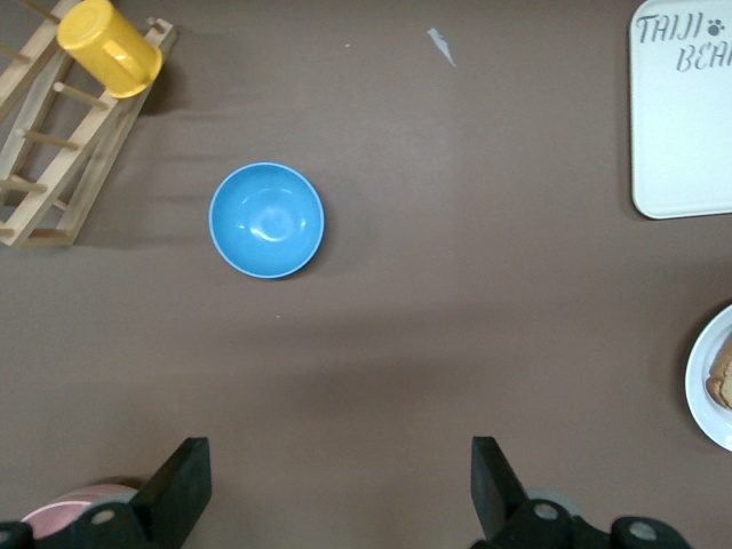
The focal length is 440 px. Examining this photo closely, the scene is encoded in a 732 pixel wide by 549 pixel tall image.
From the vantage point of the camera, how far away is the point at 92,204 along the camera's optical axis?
56.1 cm

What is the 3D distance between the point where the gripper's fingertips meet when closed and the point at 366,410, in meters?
0.445

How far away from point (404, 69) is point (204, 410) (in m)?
0.513

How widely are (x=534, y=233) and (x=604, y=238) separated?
0.299 ft

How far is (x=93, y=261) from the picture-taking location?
0.571m

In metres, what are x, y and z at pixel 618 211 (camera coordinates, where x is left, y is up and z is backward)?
(-0.318, 0.088, -0.564)

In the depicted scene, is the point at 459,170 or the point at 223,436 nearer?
the point at 459,170

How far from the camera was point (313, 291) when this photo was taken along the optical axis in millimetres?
576

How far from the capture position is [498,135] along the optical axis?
1.813ft

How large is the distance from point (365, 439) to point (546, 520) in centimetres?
52.8

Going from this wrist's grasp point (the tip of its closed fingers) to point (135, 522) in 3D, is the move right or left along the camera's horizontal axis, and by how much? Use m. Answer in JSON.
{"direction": "left", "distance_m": 0.044}

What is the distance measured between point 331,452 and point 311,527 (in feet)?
0.382

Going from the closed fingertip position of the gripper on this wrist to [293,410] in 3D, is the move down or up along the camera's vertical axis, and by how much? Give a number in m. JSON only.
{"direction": "down", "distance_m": 0.113}

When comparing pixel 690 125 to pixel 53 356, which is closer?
pixel 690 125

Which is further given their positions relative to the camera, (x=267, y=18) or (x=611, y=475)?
(x=611, y=475)

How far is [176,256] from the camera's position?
57.0cm

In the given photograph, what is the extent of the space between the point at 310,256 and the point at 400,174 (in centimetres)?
15.5

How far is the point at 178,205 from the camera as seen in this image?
563mm

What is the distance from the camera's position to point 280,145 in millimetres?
554

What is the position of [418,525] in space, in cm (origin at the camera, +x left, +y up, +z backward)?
(-6.7, -34.3, -61.4)

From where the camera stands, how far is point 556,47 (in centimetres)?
54.0

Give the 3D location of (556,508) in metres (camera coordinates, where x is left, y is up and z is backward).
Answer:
(-0.044, -0.054, -0.103)

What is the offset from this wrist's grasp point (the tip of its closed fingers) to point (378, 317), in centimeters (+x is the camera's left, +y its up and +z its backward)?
(-2.1, 1.3, -41.6)

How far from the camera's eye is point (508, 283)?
57.4 cm

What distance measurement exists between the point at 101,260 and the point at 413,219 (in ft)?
1.338
